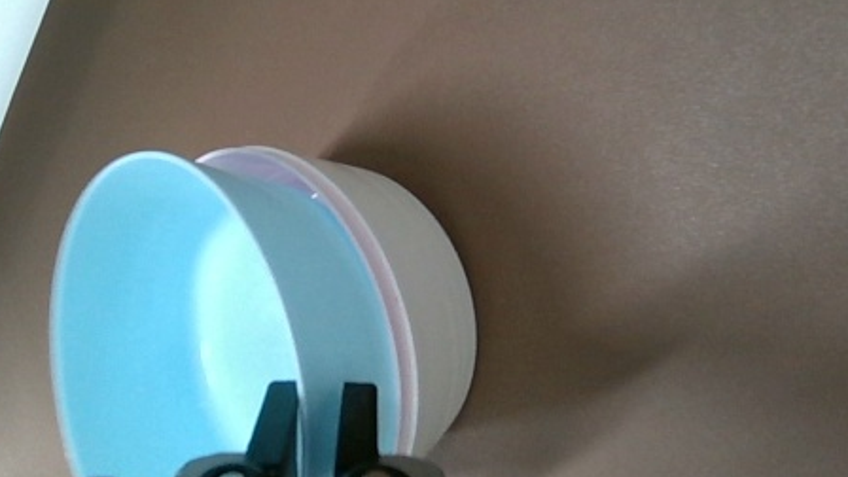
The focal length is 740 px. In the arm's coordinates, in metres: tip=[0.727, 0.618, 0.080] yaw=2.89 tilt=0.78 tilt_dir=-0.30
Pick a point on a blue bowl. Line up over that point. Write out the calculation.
Blue bowl: at (209, 282)
Going straight down, the gripper lands at: (408, 391)
Gap right in the image ≈ -0.086 m
Gap up in the image ≈ 0.014 m
Image right, in the arm's axes = (cos(yaw), sin(yaw)) = (cos(2.89), sin(2.89)) = (-0.969, 0.249)
Image up, in the arm's axes = (-sin(yaw), cos(yaw)) = (-0.249, -0.969)
Move = gap right × image right + gap up × image up = -0.086 × (-0.969, 0.249) + 0.014 × (-0.249, -0.969) = (0.080, -0.035) m
New position = tip + move = (0.727, 0.618) + (0.080, -0.035) = (0.807, 0.583) m
Length of the move = √(0.080² + (-0.035)²) = 0.087 m
Lined up to begin with (within 0.02 m)? 0.087 ≥ 0.02, so no
